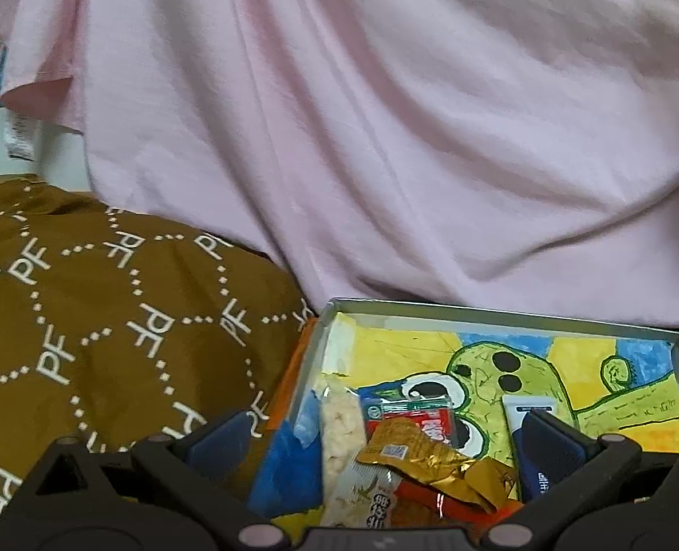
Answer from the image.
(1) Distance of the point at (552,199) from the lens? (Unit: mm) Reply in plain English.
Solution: Around 336 millimeters.
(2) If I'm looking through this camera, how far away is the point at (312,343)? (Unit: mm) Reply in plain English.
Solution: 326 millimeters or so.
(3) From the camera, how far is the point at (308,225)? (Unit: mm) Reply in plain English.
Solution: That's 363 millimeters.
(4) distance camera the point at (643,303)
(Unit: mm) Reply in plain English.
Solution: Somewhere near 339 millimeters.
